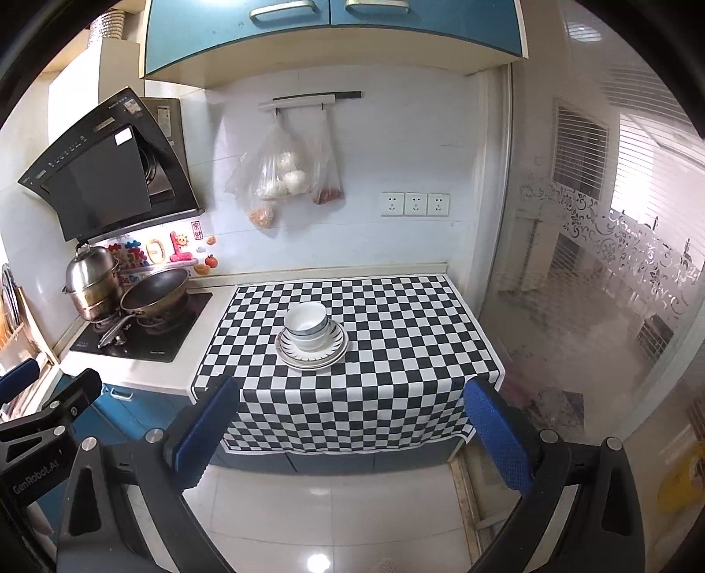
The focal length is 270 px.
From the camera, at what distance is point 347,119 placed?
0.745 metres

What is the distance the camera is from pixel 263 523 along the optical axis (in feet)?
2.776

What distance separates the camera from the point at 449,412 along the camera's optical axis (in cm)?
69.6

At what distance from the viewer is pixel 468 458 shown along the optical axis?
999 millimetres

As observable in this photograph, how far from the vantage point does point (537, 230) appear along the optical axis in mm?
590

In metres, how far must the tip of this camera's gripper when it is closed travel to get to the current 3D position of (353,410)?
0.578

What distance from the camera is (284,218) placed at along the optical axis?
3.078ft

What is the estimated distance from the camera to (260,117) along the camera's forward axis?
28.31 inches

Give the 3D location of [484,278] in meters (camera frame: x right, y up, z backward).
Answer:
(0.488, 0.072, -0.903)

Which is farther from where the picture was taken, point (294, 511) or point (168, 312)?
point (294, 511)

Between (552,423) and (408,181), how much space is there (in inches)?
34.80

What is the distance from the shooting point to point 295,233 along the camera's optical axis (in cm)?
97.3

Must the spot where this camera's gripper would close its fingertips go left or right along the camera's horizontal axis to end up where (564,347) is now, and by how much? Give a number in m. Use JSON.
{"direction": "right", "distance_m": 0.520}

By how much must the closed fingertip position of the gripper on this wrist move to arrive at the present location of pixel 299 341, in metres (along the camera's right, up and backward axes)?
(-0.130, -0.073, -0.546)

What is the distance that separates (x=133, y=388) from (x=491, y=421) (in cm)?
94.8

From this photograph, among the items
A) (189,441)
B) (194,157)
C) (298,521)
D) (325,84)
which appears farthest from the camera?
(298,521)

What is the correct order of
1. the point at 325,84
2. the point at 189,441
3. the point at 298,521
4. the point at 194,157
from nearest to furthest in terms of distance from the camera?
the point at 189,441 < the point at 325,84 < the point at 194,157 < the point at 298,521

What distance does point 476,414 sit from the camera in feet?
0.319

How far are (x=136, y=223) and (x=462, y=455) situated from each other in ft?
5.703

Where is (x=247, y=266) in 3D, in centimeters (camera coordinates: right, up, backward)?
(-41.6, 13.0, -104.3)

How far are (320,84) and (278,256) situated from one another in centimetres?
65.8

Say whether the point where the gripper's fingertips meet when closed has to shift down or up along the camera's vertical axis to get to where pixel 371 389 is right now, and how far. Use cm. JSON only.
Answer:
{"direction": "down", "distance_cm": 18.3}

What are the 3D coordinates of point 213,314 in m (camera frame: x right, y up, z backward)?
(-0.501, -0.056, -0.902)

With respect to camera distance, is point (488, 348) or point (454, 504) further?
point (454, 504)

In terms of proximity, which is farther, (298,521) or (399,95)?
(298,521)

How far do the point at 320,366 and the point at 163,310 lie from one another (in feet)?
1.890

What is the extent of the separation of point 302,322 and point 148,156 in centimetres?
73.8
